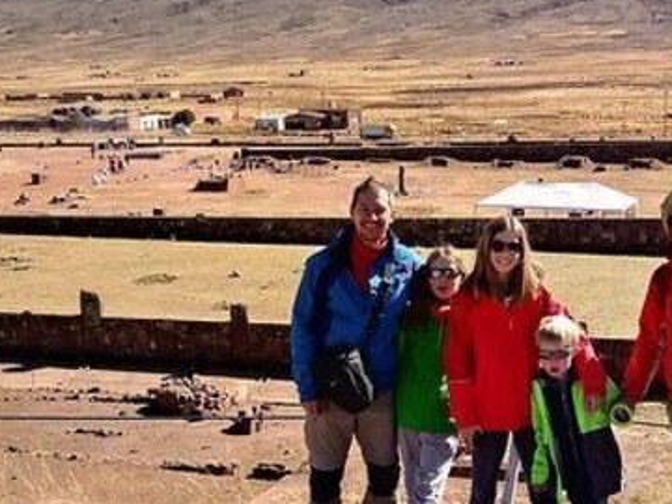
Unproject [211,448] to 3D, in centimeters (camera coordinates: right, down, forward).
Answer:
(-150, 238, 1441)

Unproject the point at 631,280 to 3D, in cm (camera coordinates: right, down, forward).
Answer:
(635, 62, 2505)

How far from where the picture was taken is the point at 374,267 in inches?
225

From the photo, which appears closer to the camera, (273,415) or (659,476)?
(659,476)

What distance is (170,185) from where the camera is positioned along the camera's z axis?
4430 cm

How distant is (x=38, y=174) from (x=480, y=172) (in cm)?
1743

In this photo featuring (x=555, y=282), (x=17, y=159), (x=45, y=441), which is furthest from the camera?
(x=17, y=159)

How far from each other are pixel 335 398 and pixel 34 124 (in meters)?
72.2

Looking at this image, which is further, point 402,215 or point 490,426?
point 402,215

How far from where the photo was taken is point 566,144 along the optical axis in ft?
163

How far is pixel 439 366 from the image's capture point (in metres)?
5.65

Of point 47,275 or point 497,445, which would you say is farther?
point 47,275

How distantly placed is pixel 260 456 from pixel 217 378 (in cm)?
414

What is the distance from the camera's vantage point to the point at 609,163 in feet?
158

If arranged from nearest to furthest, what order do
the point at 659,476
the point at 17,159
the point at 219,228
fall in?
the point at 659,476
the point at 219,228
the point at 17,159

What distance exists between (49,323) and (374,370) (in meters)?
14.9

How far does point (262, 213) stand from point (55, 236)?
248 inches

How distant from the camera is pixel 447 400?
5.71 metres

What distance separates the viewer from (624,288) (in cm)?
2418

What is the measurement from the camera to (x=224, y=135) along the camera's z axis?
2626 inches

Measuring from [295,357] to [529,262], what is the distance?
3.95 feet

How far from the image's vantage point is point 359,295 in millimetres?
5677

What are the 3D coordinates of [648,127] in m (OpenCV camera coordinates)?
(16.54, -6.56, 61.49)
